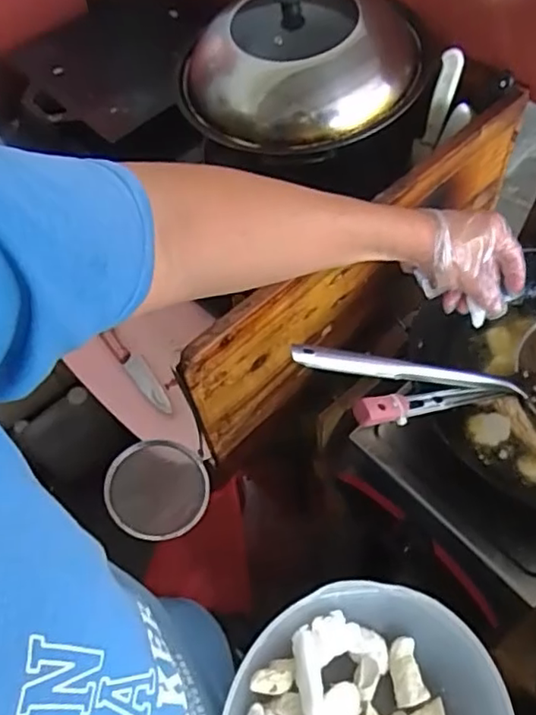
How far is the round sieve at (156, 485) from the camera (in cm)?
71.9
